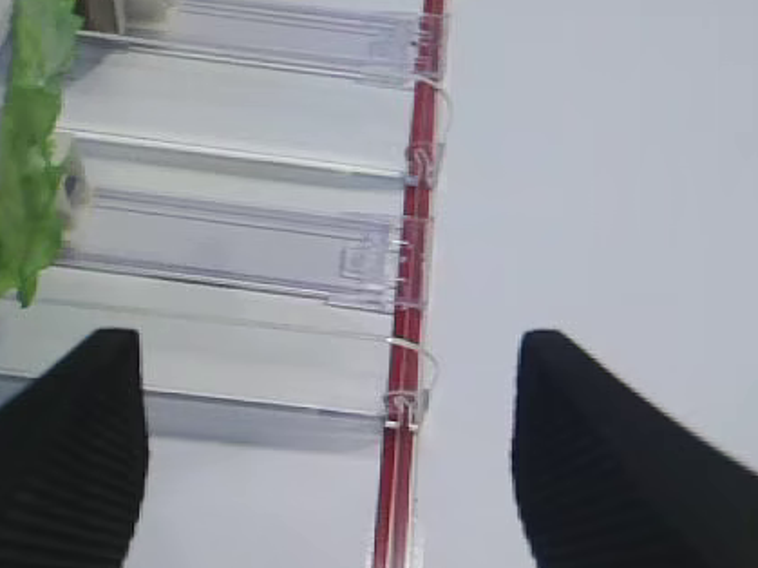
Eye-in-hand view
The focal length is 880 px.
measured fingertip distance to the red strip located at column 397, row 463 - 7.0 inches.
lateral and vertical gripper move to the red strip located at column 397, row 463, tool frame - 0.8 inches to the right / 4.7 inches down.
